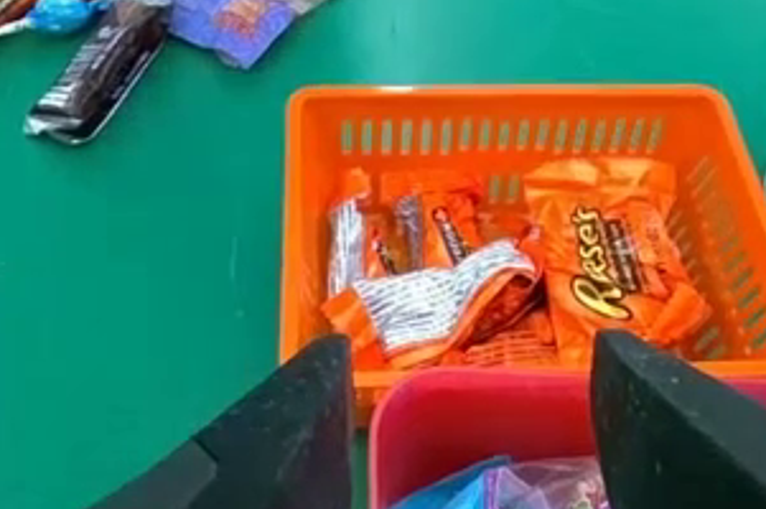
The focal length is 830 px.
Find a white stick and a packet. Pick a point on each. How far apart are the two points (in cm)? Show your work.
White stick: pixel (16, 26), depth ≈ 36.5 cm
Packet: pixel (599, 197), depth ≈ 28.4 cm
Gap in the image plane ≈ 25.0 cm
Depth gap = 36.5 - 28.4 = 8.1 cm
Distance = √(gap in the image plane² + depth gap²) = √(25.0² + 8.1²) = 26.3 cm
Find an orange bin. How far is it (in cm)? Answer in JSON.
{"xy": [484, 131], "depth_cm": 29.4}
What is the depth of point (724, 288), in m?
0.270
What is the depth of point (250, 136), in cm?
34.7
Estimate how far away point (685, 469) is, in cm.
7.8
